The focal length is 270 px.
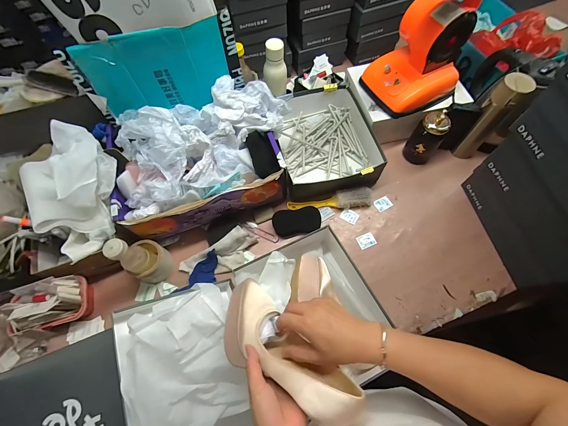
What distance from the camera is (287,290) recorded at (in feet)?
1.915

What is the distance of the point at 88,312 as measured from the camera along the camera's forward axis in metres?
0.644

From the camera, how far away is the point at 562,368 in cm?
75.2

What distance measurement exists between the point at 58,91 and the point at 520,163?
3.403ft

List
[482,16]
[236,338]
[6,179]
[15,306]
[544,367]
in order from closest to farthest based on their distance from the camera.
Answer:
[236,338], [15,306], [6,179], [544,367], [482,16]

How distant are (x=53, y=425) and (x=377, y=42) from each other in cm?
126.1

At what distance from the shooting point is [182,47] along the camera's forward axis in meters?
0.571

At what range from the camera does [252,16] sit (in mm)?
743

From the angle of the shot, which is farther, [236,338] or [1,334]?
[1,334]

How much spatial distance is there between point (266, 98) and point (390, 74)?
332mm

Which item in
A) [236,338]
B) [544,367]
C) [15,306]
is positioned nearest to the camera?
[236,338]

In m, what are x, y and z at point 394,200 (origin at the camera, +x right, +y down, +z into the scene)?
(0.305, -0.035, 0.734)

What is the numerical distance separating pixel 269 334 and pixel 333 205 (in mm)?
413

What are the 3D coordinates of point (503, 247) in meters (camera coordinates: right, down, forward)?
(0.526, 0.081, 0.638)

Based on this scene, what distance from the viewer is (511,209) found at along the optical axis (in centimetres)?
57.7

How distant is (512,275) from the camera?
63.6 centimetres

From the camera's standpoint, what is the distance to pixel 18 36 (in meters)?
1.872

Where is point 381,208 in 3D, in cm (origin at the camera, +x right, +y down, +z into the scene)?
(26.6, -1.1, 72.6)

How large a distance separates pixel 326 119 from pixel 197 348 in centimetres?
70.7

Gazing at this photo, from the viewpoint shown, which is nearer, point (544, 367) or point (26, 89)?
point (26, 89)

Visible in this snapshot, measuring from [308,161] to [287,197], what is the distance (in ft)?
0.438

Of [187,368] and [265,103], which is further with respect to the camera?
[265,103]

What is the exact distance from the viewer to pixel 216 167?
65.9 cm
